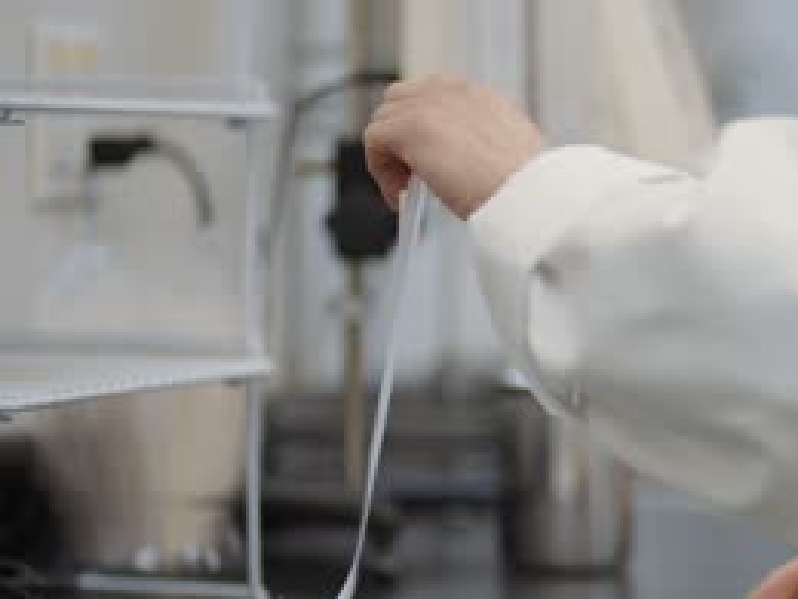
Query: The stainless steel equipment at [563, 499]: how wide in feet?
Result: The stainless steel equipment at [563, 499]: about 0.3 ft.
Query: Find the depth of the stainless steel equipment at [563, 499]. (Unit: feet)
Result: Maybe 6.6 ft.
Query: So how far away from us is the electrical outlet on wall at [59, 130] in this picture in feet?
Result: That's 6.5 ft.
